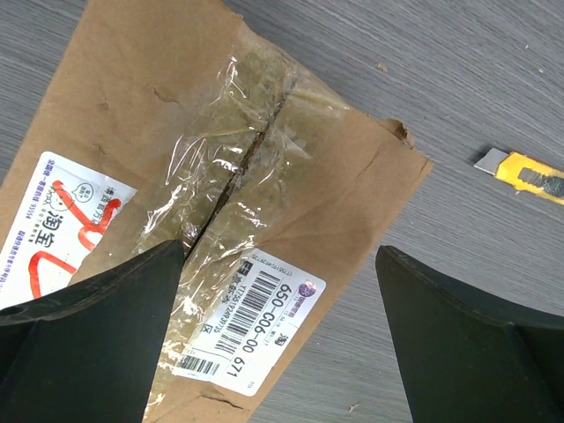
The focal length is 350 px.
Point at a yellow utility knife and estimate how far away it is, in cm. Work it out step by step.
Position in the image: (520, 172)
Edges: (516, 190), (530, 158)
Span in pixels = √((530 − 516)² + (190 − 158)²) = 35 px
True span ≈ 2.6 cm
Distance = focal length × true span ÷ span in pixels = 350 × 2.6 ÷ 35 = 26.0 cm
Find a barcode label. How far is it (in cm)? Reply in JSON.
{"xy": [251, 322], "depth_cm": 16.6}
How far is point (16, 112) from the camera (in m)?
0.204
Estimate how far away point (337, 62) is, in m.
0.223
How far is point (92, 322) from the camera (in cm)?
8.1
